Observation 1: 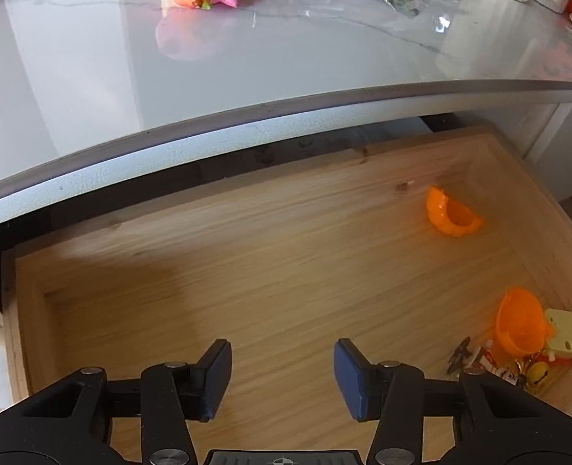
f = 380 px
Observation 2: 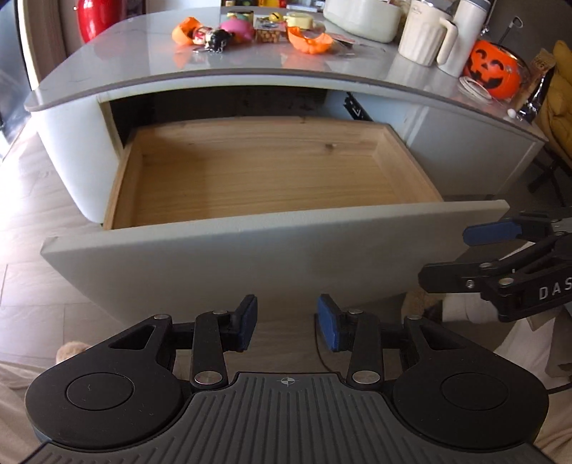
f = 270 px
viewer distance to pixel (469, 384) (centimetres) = 4.9
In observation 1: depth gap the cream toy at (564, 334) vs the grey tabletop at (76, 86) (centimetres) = 10.1
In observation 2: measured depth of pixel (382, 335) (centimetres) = 8.8
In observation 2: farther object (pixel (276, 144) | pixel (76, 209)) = pixel (76, 209)
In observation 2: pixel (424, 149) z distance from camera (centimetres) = 38.3
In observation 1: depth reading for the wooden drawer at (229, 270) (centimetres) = 26.1
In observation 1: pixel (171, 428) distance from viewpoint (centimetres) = 6.7
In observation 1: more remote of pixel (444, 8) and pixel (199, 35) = pixel (444, 8)
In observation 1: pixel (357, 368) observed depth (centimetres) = 10.2
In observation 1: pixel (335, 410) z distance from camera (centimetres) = 22.0
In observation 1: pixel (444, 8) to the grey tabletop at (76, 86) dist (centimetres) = 23.3
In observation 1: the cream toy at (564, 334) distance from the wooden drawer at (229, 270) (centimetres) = 25.7
